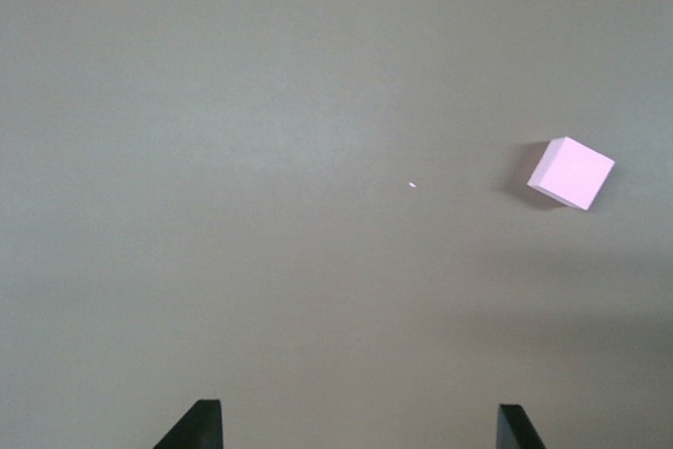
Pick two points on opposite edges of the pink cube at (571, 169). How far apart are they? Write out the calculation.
True span ≈ 6.4 cm
Opposite edges: (556, 199), (585, 146)
Span in the image = √((585 − 556)² + (199 − 146)²) = 60 px
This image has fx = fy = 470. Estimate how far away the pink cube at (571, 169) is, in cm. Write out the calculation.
Depth = focal length × true span / span in the image = 470 × 6.4 / 60 = 50.1 cm
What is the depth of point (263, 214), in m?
0.60
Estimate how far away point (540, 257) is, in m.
0.59
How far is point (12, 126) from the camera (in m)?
0.61
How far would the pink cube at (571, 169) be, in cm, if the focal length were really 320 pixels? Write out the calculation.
Depth = focal length × true span / span in the image = 320 × 6.4 / 60 = 34.1 cm
